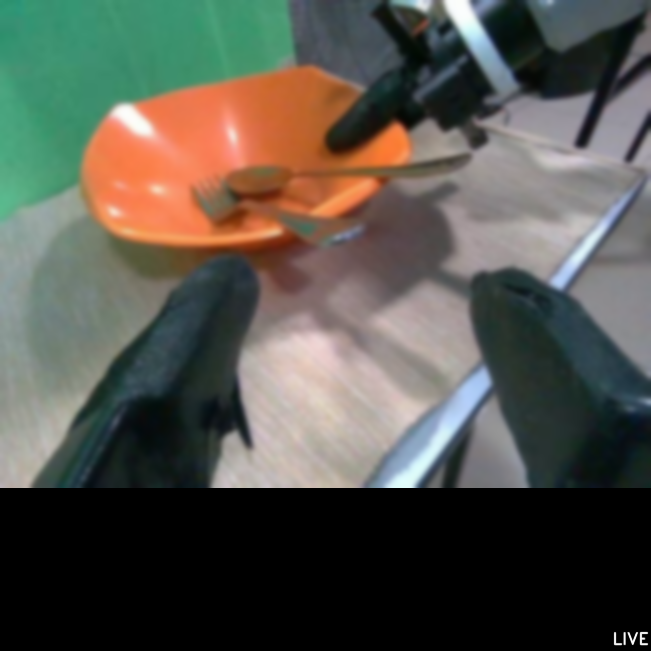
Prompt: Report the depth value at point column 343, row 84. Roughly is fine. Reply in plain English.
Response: Approximately 31 cm.

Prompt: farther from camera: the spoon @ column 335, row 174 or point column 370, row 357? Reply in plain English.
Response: The farther one is the spoon @ column 335, row 174.

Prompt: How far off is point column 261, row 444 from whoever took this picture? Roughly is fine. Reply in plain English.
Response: 19 cm, roughly.

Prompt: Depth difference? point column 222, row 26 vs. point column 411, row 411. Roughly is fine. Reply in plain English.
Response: I'd say 18 cm.

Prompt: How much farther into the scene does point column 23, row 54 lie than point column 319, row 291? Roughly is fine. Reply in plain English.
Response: Around 4 cm deeper.

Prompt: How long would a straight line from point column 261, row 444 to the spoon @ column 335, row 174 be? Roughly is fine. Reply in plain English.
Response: The distance is about 17 cm.

